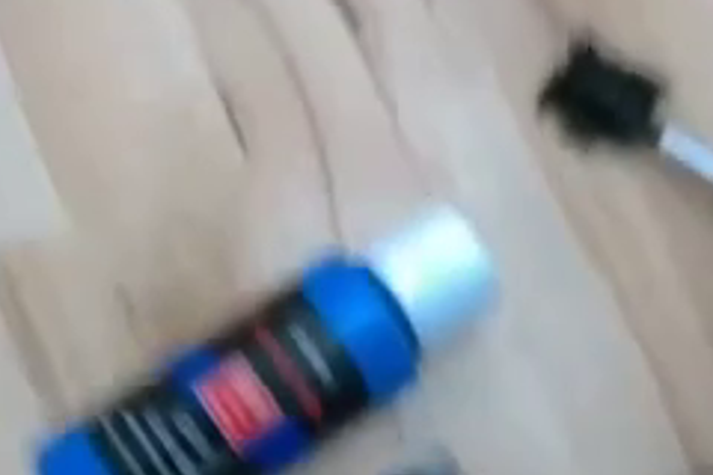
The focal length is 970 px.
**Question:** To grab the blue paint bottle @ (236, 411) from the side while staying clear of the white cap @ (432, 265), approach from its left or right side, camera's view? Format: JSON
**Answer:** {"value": "left"}

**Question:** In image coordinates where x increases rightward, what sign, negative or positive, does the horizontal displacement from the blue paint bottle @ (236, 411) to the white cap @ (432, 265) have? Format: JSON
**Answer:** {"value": "positive"}

